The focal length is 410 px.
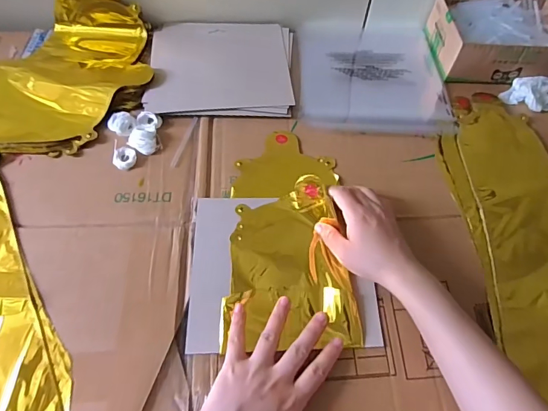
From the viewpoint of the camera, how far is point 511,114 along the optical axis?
1.823 ft

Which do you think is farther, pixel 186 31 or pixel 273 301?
pixel 186 31

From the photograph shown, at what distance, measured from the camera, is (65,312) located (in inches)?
16.76

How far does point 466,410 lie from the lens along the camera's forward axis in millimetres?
359

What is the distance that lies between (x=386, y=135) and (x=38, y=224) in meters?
0.43

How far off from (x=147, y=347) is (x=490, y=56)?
559mm

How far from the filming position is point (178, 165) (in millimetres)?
503

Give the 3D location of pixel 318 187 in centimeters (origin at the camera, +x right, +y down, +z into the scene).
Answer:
(5.0, -2.2, 44.7)

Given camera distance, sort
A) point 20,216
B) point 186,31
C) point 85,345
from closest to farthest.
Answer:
point 85,345, point 20,216, point 186,31

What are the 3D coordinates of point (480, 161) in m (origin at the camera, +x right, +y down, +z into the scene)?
(0.270, -0.059, 0.516)

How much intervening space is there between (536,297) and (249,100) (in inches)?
16.33

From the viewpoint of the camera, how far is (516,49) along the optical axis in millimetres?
527

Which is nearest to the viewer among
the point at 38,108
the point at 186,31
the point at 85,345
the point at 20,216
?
the point at 85,345

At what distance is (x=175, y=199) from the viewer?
0.48 metres

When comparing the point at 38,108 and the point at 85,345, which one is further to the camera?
the point at 38,108

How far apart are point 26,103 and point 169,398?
15.48 inches

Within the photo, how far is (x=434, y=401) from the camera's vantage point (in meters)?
0.40

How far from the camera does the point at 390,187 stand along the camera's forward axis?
1.629 ft

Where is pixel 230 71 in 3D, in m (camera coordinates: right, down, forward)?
(-0.062, -0.194, 0.569)

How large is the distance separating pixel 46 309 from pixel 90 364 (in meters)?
0.07

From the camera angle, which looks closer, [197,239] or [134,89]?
[197,239]

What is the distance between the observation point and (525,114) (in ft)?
1.83

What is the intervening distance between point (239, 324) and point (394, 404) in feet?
0.54
